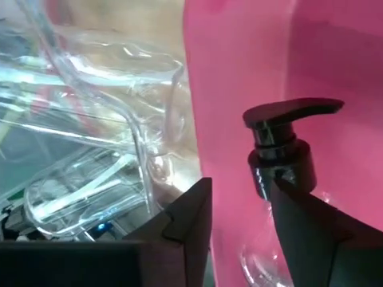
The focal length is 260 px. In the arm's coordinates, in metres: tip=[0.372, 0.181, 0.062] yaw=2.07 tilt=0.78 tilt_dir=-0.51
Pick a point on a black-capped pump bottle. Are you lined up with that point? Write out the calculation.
Black-capped pump bottle: pixel (287, 151)
Going straight down, the gripper lands at: (304, 126)
Error right in the picture ≈ 0.009 m, after correcting for the viewing angle (in raw pixels, the point is left of the landing spot)
Error up in the picture ≈ 0.016 m, after correcting for the viewing angle (in raw pixels, the point is below the landing spot)
Picture right, in the arm's axes = (cos(yaw), sin(yaw)) = (cos(2.07), sin(2.07)) = (-0.479, 0.878)
Picture up, in the arm's axes = (-sin(yaw), cos(yaw)) = (-0.878, -0.479)
Move = error right × picture right + error up × picture up = 0.009 × (-0.479, 0.878) + 0.016 × (-0.878, -0.479) = (-0.018, 0.000) m
New position = tip + move = (0.372, 0.181) + (-0.018, 0.000) = (0.354, 0.181) m
Distance to move = √((-0.018)² + 0.000²) = 0.018 m
Lined up (within 0.02 m)? 0.018 < 0.02, so yes
